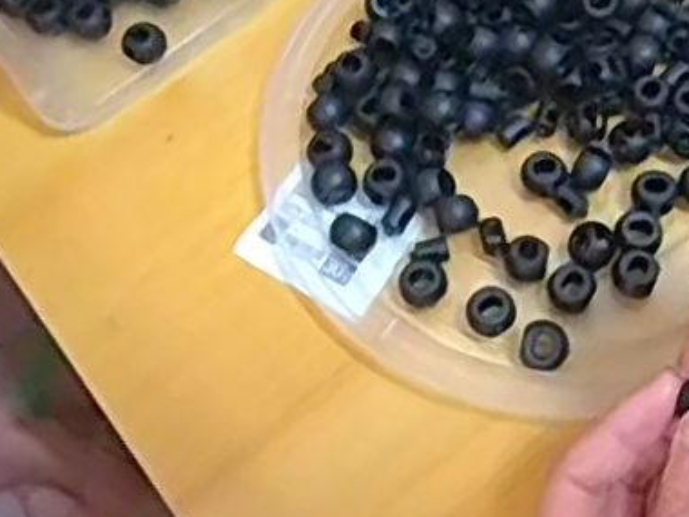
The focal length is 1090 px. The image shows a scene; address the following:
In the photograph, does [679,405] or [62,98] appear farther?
[62,98]

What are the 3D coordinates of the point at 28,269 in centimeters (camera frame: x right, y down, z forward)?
(-12.1, 0.3, 45.1)

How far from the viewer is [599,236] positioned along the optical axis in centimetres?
39.6

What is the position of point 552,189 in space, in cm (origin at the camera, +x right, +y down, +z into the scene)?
(8.0, -2.6, 41.5)

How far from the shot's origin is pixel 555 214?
422 mm

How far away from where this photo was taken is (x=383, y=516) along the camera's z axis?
0.39m

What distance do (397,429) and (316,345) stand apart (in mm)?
43

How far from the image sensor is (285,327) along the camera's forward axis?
417 millimetres

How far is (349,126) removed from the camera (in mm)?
442

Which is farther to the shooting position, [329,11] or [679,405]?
[329,11]

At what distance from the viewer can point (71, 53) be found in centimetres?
47.6

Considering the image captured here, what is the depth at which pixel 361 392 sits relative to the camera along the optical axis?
40.6 centimetres

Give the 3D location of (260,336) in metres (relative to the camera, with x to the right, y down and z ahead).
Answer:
(-0.030, 0.028, 0.417)

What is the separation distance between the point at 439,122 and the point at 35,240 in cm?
16.9

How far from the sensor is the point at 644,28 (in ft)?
1.42

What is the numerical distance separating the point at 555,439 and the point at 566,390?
1.7 centimetres

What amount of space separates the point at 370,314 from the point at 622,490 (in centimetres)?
11.8

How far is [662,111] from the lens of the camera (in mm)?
419

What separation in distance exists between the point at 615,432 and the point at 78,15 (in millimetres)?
298
